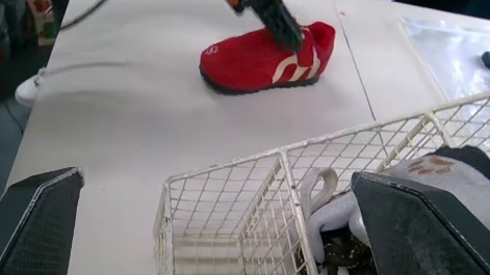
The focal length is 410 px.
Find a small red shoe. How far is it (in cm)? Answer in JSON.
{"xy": [248, 63], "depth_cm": 40.9}
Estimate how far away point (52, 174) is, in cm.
8.9
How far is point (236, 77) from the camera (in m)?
0.409
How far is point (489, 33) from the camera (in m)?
0.600
